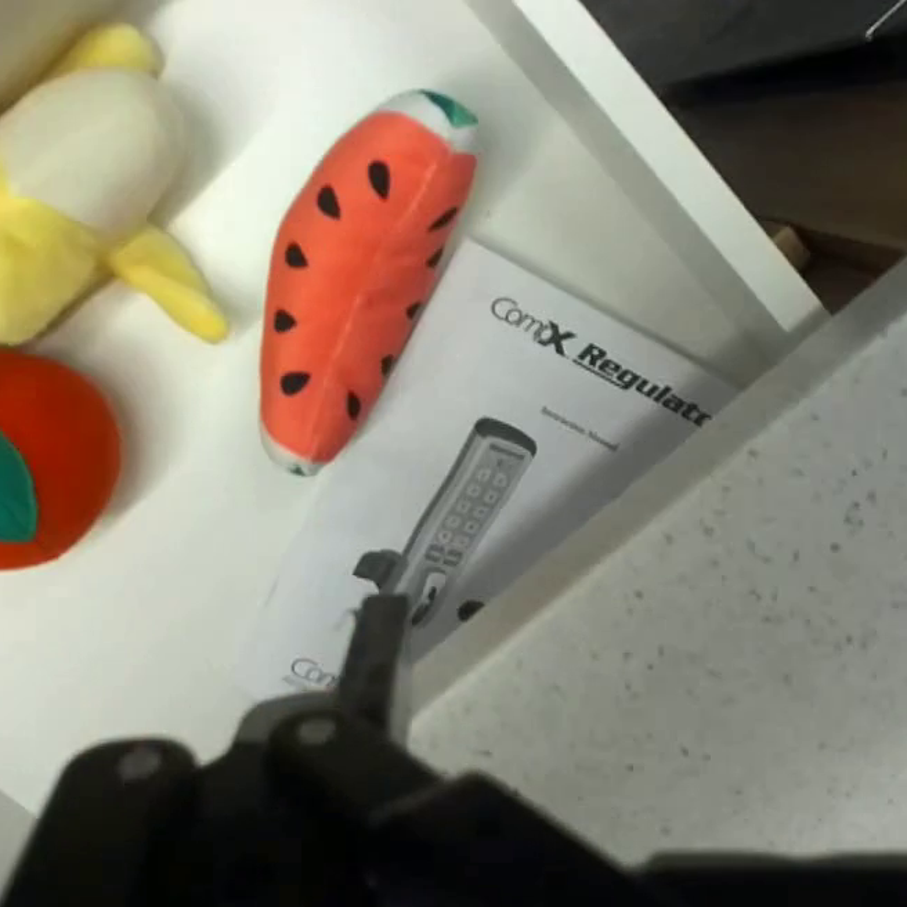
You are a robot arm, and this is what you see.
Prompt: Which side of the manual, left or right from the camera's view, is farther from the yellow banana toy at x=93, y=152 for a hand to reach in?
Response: right

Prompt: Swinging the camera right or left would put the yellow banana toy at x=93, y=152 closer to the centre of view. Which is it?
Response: left

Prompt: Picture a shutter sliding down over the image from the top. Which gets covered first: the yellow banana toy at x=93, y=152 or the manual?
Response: the yellow banana toy

